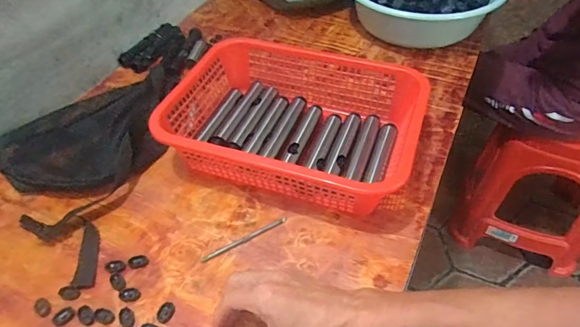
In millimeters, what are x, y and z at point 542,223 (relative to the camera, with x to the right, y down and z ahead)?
(819, 194, 1344)

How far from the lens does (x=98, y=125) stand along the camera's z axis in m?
0.644

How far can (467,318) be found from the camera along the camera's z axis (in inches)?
14.86

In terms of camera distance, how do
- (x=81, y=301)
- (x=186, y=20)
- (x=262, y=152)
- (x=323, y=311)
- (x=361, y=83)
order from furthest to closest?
1. (x=186, y=20)
2. (x=361, y=83)
3. (x=262, y=152)
4. (x=81, y=301)
5. (x=323, y=311)

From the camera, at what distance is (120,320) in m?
0.448

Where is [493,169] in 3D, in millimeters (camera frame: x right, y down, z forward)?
(546, 17, 1111)

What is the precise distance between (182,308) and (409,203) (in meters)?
0.310

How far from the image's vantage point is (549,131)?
2.995ft

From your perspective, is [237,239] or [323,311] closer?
[323,311]

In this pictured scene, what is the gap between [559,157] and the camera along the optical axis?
959mm

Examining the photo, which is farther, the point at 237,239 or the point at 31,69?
the point at 31,69

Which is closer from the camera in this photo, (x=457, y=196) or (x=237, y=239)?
(x=237, y=239)

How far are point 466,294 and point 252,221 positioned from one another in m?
0.263

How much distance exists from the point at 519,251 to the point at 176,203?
1057 millimetres

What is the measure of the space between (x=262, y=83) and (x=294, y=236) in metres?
0.290

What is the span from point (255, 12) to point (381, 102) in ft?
1.357

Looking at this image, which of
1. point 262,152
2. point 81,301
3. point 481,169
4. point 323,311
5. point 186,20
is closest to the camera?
point 323,311

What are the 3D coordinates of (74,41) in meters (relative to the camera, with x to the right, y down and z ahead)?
(-0.345, -0.196, 0.664)

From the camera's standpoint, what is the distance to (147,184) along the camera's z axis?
58.0cm

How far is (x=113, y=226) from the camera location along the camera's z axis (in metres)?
0.535

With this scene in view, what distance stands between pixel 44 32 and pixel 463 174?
1.124m

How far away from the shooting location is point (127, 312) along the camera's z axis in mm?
456

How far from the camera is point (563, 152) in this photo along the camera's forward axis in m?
0.939
